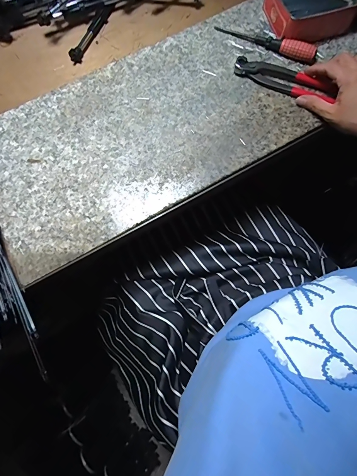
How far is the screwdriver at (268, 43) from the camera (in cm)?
43.0
